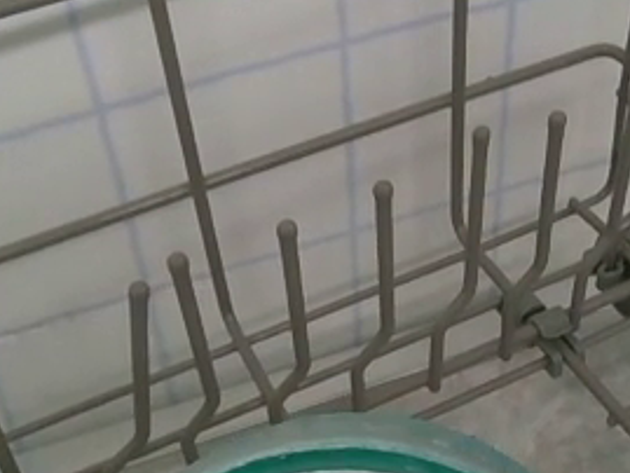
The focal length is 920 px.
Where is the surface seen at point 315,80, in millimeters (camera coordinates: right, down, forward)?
(0, -50, 298)

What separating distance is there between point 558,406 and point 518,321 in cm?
3.8

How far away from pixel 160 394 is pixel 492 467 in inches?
9.71

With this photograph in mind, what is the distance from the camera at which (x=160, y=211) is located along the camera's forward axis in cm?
30.8

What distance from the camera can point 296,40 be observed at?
0.29 metres

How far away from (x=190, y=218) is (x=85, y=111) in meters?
0.05

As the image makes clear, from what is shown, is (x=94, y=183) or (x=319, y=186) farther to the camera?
(x=319, y=186)

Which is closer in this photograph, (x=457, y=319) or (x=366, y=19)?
(x=366, y=19)

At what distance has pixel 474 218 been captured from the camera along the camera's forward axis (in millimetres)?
322

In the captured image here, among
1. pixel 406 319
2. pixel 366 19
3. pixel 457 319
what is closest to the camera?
pixel 366 19

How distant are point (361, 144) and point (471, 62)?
0.05m

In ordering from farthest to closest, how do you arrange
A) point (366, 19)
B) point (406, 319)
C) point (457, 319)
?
point (406, 319) > point (457, 319) > point (366, 19)

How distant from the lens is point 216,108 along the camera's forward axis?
11.55 inches

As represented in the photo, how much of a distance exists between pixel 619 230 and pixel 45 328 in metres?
0.20

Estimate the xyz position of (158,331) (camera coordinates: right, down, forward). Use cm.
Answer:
(-5.8, 3.5, 33.8)

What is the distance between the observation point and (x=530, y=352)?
0.33m

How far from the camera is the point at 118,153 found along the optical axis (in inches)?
11.47

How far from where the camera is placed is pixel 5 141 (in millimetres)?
278

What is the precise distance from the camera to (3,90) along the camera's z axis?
0.880 feet

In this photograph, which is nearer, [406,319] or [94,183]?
[94,183]

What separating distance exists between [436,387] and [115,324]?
11.6 cm

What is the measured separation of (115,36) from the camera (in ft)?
0.88

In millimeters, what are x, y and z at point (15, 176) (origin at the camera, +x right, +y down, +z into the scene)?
(-92, -18, 285)
